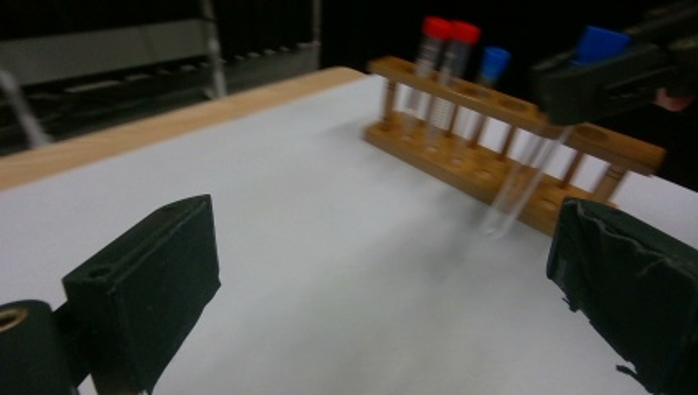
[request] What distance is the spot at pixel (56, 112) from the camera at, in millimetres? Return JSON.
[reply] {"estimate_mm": 1595}
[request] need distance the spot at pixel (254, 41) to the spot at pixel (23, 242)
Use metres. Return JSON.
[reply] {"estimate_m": 2.267}
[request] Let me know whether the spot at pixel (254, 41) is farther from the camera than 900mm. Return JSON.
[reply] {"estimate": true}
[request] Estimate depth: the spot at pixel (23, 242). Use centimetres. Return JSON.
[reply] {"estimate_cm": 25.2}
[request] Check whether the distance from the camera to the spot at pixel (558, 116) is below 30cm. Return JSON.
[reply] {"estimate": true}
